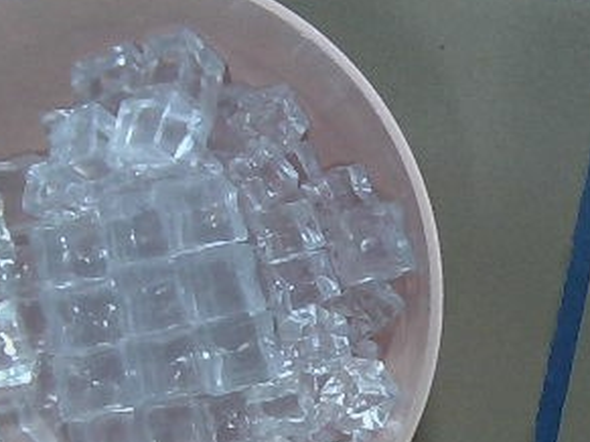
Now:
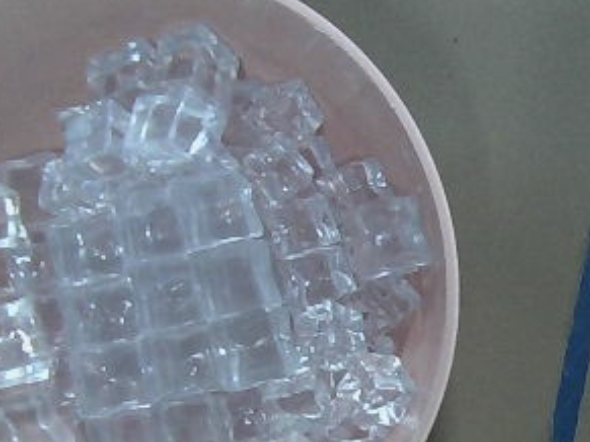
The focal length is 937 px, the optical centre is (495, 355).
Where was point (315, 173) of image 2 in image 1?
[300, 178]
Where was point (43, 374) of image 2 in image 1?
[25, 376]
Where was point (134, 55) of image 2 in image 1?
[120, 59]
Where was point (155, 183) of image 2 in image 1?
[139, 187]
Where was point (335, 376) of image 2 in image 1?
[319, 380]
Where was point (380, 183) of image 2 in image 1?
[365, 188]
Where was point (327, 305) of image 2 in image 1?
[311, 309]
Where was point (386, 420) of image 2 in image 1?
[369, 424]
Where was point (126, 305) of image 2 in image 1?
[110, 308]
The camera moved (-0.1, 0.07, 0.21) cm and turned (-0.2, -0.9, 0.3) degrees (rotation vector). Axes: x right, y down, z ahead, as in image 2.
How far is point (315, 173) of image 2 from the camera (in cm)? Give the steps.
In image 1: (300, 178)
Lens distortion: small
Corrected for the turn = (300, 178) rotated by (0.2, 0.9, -0.3) degrees = (314, 176)
Disparity in y = 176 − 173 = 3 px, too small to triangulate
Estimated depth ≈ 32.5 cm
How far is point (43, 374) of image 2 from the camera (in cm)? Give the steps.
In image 1: (25, 376)
Lens distortion: small
Corrected for the turn = (25, 376) rotated by (0.2, 0.9, -0.3) degrees = (43, 375)
Disparity in y = 375 − 374 = 1 px, too small to triangulate
Estimated depth ≈ 32.7 cm
